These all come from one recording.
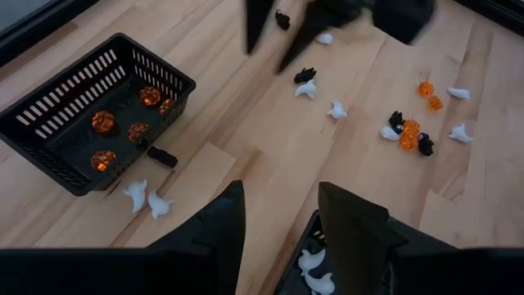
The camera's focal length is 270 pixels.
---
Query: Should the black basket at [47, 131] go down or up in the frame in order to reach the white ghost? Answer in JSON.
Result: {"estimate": "down"}
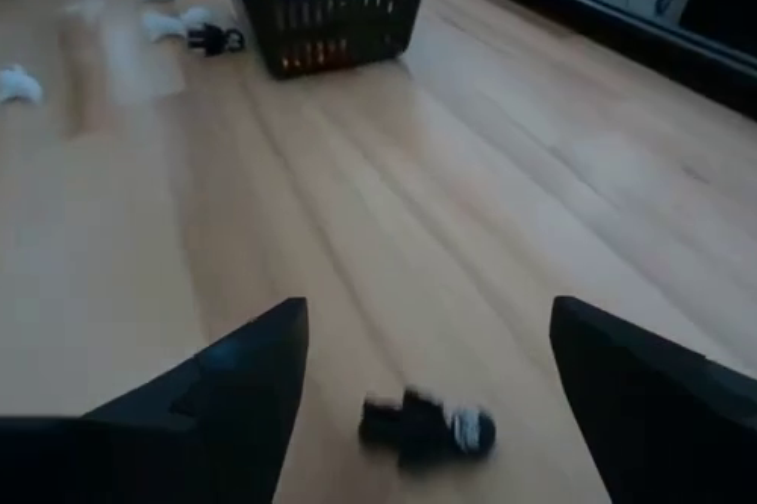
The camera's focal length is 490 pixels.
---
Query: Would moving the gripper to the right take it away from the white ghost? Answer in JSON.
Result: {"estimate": true}
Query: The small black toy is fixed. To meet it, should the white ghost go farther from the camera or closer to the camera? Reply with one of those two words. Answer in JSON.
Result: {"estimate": "closer"}
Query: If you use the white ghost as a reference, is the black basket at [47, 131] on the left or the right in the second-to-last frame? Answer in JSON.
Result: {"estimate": "left"}
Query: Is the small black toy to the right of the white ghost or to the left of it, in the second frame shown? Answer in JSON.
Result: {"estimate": "right"}
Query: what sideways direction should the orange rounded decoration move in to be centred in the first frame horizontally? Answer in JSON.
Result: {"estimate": "right"}
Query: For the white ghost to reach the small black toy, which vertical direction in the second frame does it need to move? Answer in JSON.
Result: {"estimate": "down"}
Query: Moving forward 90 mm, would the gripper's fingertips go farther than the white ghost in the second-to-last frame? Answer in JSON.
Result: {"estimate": false}
